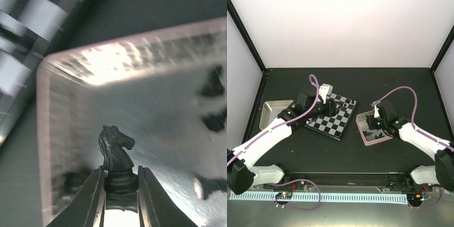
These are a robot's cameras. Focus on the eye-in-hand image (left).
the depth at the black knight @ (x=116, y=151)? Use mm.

About 85 mm.

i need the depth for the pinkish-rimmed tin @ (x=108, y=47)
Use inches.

About 4.7 in.

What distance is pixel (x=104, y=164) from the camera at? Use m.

About 0.088 m.

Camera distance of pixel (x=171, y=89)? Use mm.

About 147 mm.

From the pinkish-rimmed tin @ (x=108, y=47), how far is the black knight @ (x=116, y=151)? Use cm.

About 6.9 cm.

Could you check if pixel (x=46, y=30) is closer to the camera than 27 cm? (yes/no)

Yes.

